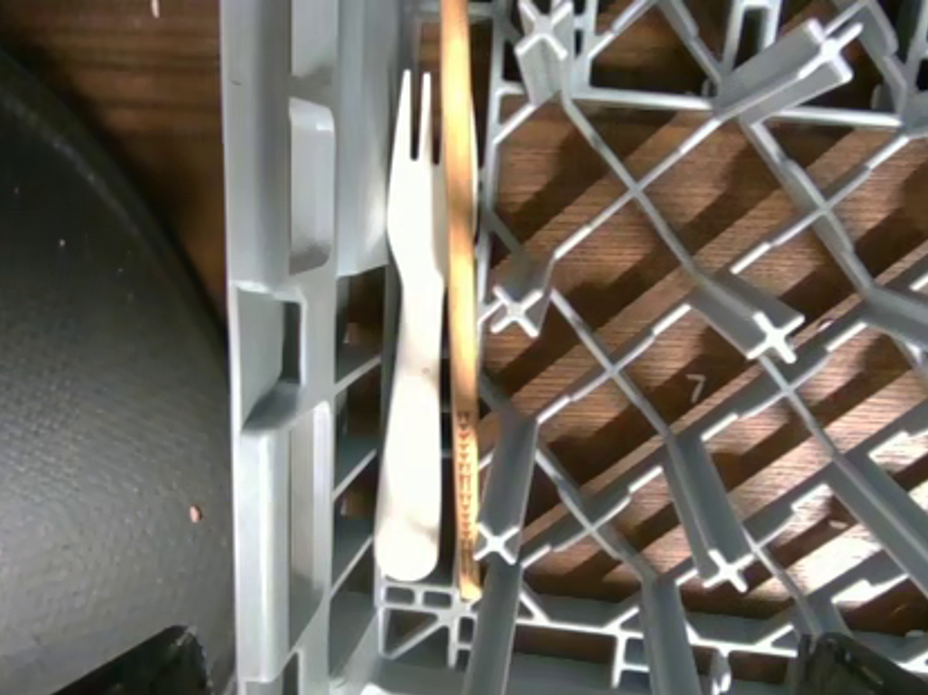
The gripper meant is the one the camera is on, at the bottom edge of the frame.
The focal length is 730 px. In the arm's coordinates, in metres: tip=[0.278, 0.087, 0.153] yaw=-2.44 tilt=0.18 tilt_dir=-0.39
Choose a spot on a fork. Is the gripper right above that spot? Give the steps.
Fork: pixel (409, 485)
Spot straight below the gripper: (547, 376)
Gap right in the picture ~ -0.045 m
Gap up in the picture ~ -0.033 m
Picture right, in the arm's axes = (cos(yaw), sin(yaw)) = (cos(-2.44), sin(-2.44)) = (-0.764, -0.645)
Picture up, in the arm's axes = (-sin(yaw), cos(yaw)) = (0.645, -0.764)
Move = gap right * picture right + gap up * picture up = -0.045 * (-0.764, -0.645) + (-0.033) * (0.645, -0.764) = (0.013, 0.054) m
New position = tip + move = (0.278, 0.087) + (0.013, 0.054) = (0.291, 0.141) m
Length of the move = sqrt(0.013**2 + 0.054**2) = 0.056 m
Lined up (within 0.02 m)? 0.056 >= 0.02, so no
